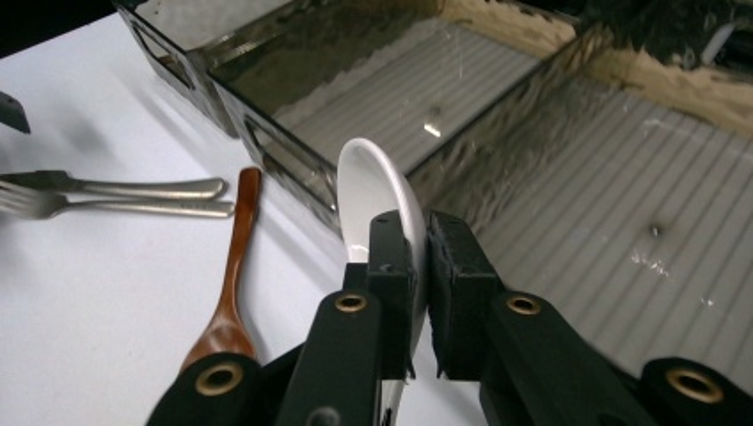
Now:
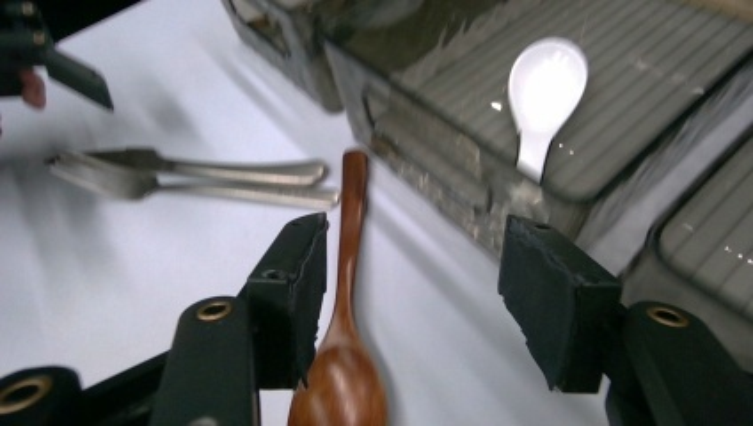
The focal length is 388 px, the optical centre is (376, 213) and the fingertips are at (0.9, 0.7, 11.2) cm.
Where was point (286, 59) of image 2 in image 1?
[192, 92]
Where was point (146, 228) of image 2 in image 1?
[55, 241]
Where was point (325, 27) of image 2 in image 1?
[214, 69]
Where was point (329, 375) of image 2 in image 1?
[209, 347]
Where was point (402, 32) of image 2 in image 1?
[289, 72]
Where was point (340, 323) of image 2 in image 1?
[224, 309]
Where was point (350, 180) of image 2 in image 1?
[244, 193]
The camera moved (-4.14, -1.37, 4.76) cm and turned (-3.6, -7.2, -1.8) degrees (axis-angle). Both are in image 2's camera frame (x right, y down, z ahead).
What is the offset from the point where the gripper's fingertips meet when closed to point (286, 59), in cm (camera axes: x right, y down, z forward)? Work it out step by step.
In image 1: (192, 92)
Lens distortion: small
Without the rotation = (192, 92) rotated by (3.6, 7.2, 1.8) degrees = (249, 67)
Parallax in x = 249 - 286 = -37 px
Pixels from centre = 249 - 376 = -127 px
Depth = (focal length * move right - pixels from centre * move ahead) / parallax = (388 * (-4.14) - (-127) * 4.76) / (-37) = (-1606.32 - (-604.52)) / (-37) = -1001.8 / (-37) = 27.1 cm
Right of the camera = (x - centre x) * depth / focal length = (286 - 376) * 27.1 / 388 = -6.3 cm
Down from the camera = (y - centre y) * depth / focal length = (59 - 213) * 27.1 / 388 = -10.8 cm
Offset = (right, down, depth) - fingertips = (-6.3, -10.8, 27.1) - (0.9, 0.7, 11.2) = (-7.2, -11.5, 15.9) cm
Is that point where the fingertips would close? no
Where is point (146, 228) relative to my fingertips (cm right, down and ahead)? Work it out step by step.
In image 1: (55, 241)
Lens distortion: small
Without the rotation = (55, 241) rotated by (3.6, 7.2, 1.8) degrees = (130, 207)
Parallax in y = 207 - 228 = -21 px
Pixels from centre = 207 - 213 = -6 px
Depth = (focal length * move down - pixels from centre * move ahead) / parallax = (388 * (-1.37) - (-6) * 4.76) / (-21) = (-531.56 - (-28.56)) / (-21) = -503 / (-21) = 24.0 cm
Right of the camera = (x - centre x) * depth / focal length = (146 - 376) * 24.0 / 388 = -14.2 cm
Down from the camera = (y - centre y) * depth / focal length = (228 - 213) * 24.0 / 388 = 0.9 cm
Offset = (right, down, depth) - fingertips = (-14.2, 0.9, 24.0) - (0.9, 0.7, 11.2) = (-15.1, 0.2, 12.8) cm
Is that point where the fingertips would close? no
